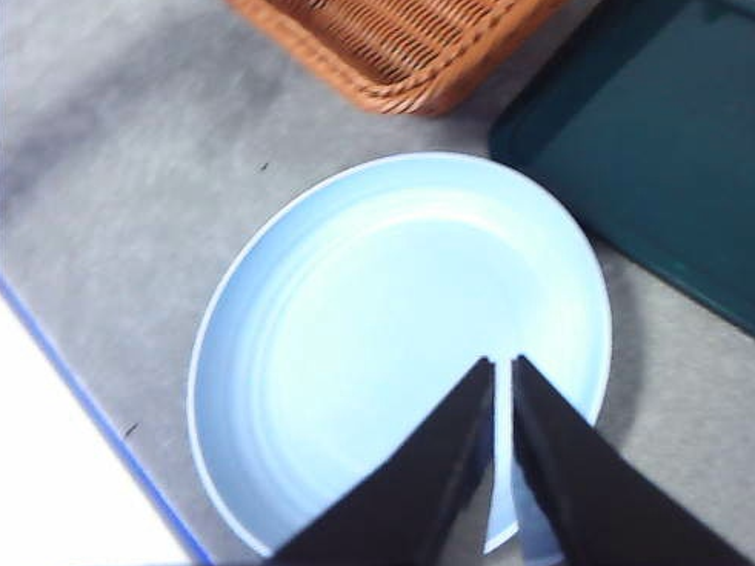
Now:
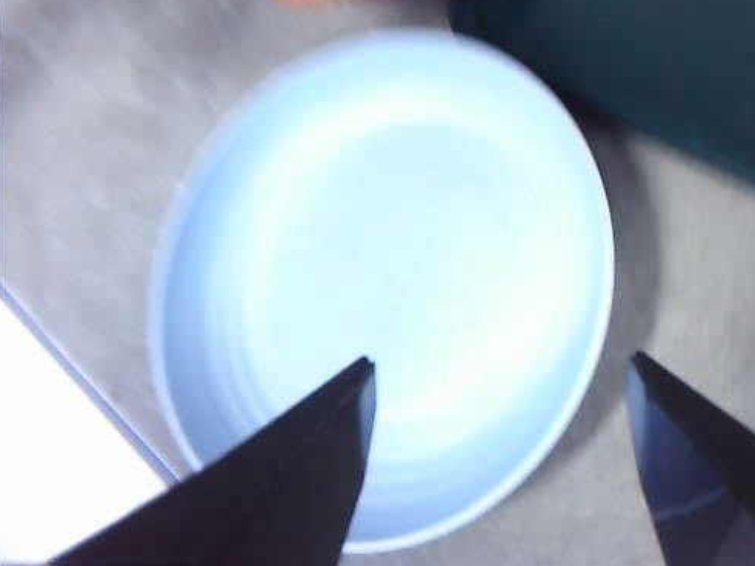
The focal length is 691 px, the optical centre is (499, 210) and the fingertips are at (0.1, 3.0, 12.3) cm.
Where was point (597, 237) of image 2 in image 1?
[597, 331]
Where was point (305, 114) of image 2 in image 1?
[357, 205]
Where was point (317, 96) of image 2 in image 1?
[371, 192]
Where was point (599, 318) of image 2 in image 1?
[592, 403]
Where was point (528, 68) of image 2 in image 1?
[548, 194]
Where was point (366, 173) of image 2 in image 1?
[403, 259]
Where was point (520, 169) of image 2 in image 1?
[533, 273]
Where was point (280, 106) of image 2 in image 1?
[339, 196]
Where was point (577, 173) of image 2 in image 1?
[583, 280]
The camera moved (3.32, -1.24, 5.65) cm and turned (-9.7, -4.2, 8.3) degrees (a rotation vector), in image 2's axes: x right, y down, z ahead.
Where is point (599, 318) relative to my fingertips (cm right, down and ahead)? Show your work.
In image 1: (592, 403)
Lens distortion: small
With the camera's turn undone = (592, 403) rotated by (9.7, 4.2, -8.3) degrees = (659, 265)
Disparity in x = 659 − 599 = 60 px
Pixels from centre = 659 − 499 = 160 px
Depth = (focal length × move right − pixels from centre × move ahead) ÷ disparity = (691 × 3.32 − 160 × 5.65) ÷ 60 = (2294.12 − 904) ÷ 60 = 1390.12 ÷ 60 = 23.2 cm
Right of the camera = (x − centre x) × depth ÷ focal length = (599 − 499) × 23.2 ÷ 691 = 3.4 cm
Down from the camera = (y − centre y) × depth ÷ focal length = (318 − 210) × 23.2 ÷ 691 = 3.6 cm
Offset = (right, down, depth) − fingertips = (3.4, 3.6, 23.2) − (0.1, 3.0, 12.3) = (3.3, 0.6, 10.9) cm
Is that point where the fingertips would close? no
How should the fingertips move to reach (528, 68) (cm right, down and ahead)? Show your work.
In image 1: (548, 194)
Lens distortion: small
With the camera's turn undone = (548, 194) rotated by (9.7, 4.2, -8.3) degrees = (589, 64)
Disparity in x = 589 − 528 = 61 px
Pixels from centre = 589 − 499 = 90 px
Depth = (focal length × move right − pixels from centre × move ahead) ÷ disparity = (691 × 3.32 − 90 × 5.65) ÷ 61 = (2294.12 − 508.5) ÷ 61 = 1785.62 ÷ 61 = 29.3 cm
Right of the camera = (x − centre x) × depth ÷ focal length = (528 − 499) × 29.3 ÷ 691 = 1.2 cm
Down from the camera = (y − centre y) × depth ÷ focal length = (68 − 210) × 29.3 ÷ 691 = -6.0 cm
Offset = (right, down, depth) − fingertips = (1.2, -6.0, 29.3) − (0.1, 3.0, 12.3) = (1.1, -9.0, 17.0) cm
Is that point where the fingertips would close? no
